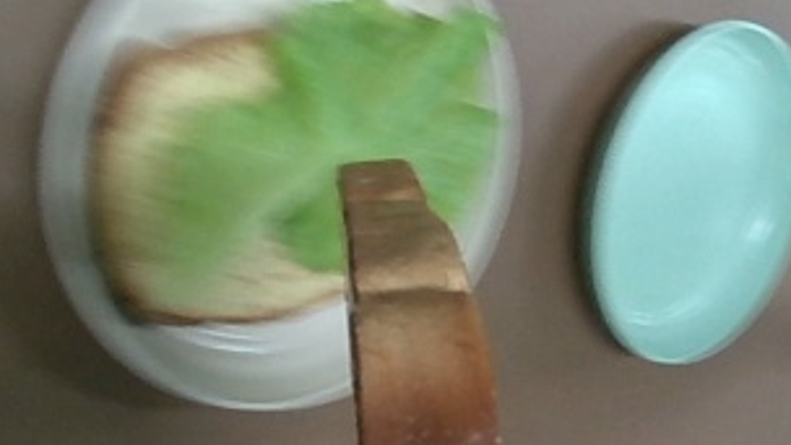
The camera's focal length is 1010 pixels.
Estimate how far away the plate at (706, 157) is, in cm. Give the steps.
Actual size ≈ 19.9 cm
Edges: (658, 359), (743, 21)
Size in pixels = √((743 − 658)² + (359 − 21)²) = 349 px
Distance = focal length × actual size / size in pixels = 1010 × 19.9 / 349 = 57.6 cm
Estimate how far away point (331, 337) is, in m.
0.437
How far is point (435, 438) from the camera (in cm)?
13.5
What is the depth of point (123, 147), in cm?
34.1
